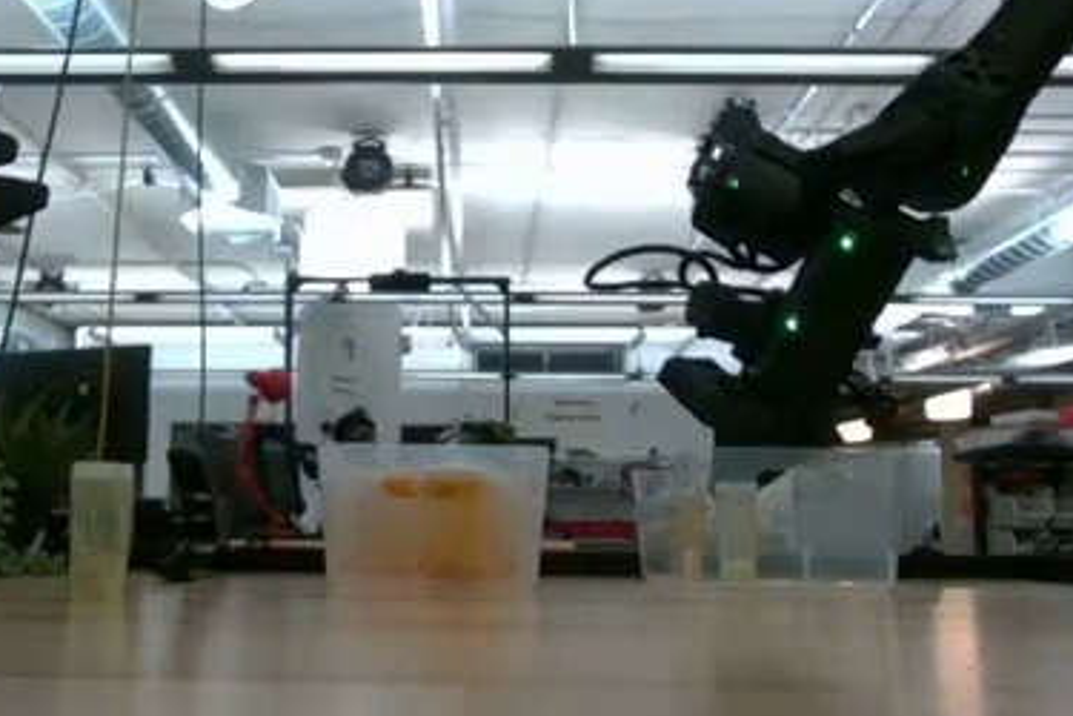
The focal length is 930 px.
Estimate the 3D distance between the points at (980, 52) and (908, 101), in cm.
4.4
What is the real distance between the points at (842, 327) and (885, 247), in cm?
5.2
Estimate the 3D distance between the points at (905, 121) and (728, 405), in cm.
18.3
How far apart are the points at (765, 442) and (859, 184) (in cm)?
16.6
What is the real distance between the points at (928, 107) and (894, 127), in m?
0.020
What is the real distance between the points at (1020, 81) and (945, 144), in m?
0.050
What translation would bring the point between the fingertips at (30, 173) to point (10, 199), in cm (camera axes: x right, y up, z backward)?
-1.6, -0.8, -1.5
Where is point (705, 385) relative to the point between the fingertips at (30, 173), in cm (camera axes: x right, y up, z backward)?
33.3, -8.6, -14.4
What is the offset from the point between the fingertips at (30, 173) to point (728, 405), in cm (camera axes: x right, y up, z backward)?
34.6, -9.8, -14.0
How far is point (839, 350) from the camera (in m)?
0.569
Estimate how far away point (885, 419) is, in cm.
63.2
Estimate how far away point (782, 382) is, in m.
0.586
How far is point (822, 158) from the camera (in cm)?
55.0
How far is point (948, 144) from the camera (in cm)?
51.6
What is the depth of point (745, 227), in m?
0.593
